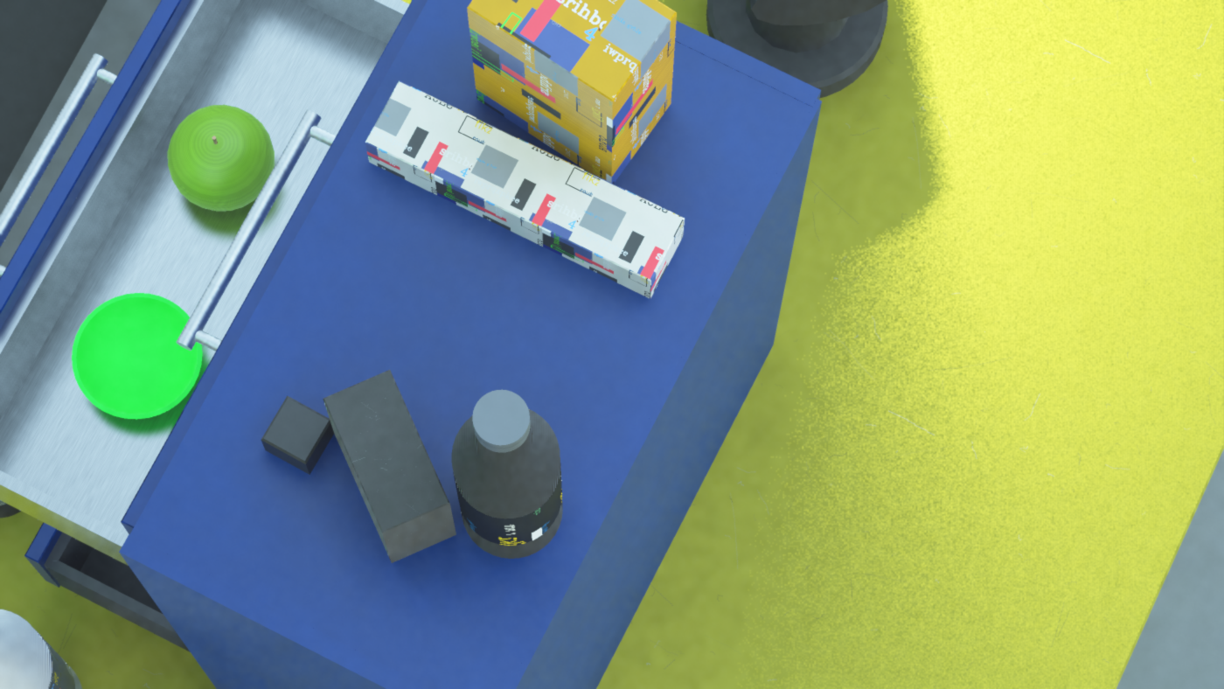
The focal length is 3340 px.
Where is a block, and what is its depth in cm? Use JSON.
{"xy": [298, 434], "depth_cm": 195.1}
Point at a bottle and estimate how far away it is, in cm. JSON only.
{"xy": [508, 476], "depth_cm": 180.2}
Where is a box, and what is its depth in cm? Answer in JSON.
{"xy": [391, 466], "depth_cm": 188.5}
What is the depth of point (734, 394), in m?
2.469
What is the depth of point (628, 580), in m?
2.339
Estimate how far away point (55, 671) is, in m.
2.398
